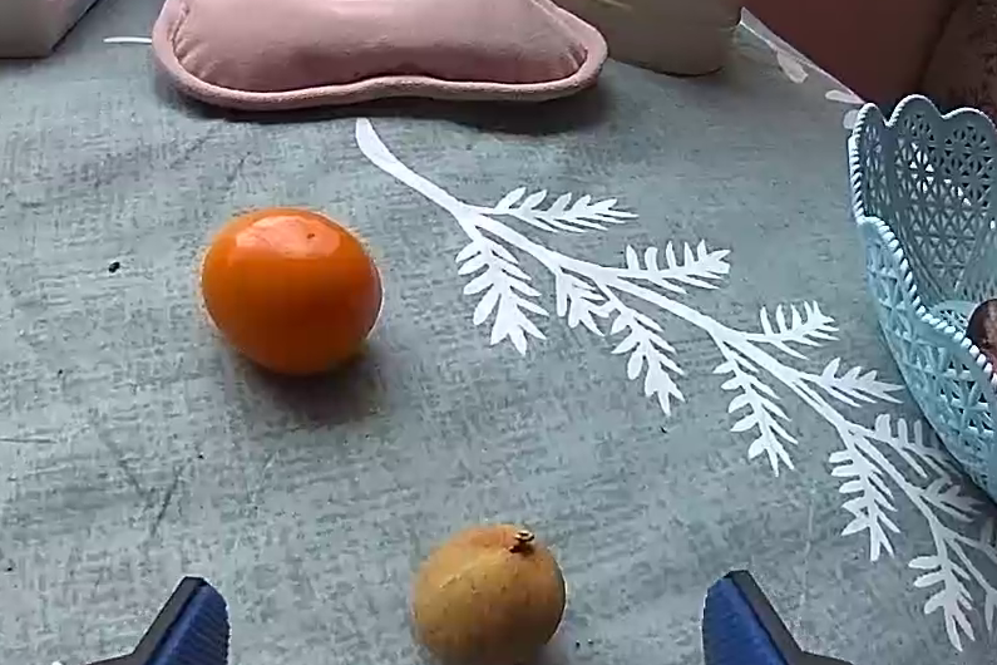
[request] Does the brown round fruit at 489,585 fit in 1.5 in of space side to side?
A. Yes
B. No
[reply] A.
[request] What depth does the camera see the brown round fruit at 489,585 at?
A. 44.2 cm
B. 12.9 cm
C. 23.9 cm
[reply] B.
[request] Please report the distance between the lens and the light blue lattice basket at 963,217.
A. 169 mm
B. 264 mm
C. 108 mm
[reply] B.
